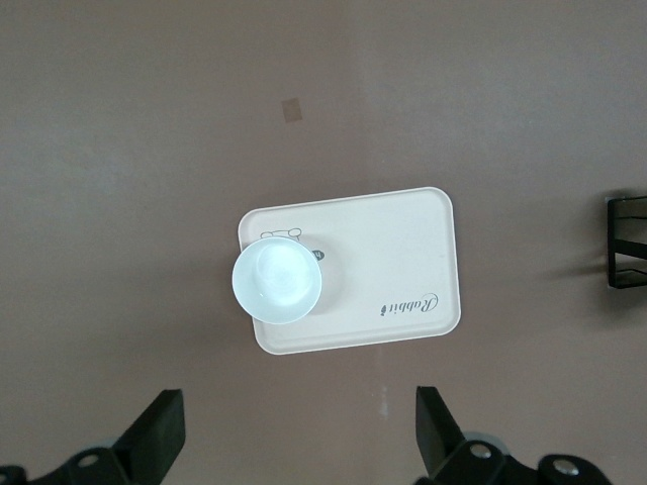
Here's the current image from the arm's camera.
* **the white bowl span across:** 4.7 inches
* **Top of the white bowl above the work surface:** 1.6 inches
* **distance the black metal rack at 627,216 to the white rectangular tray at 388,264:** 13.4 inches
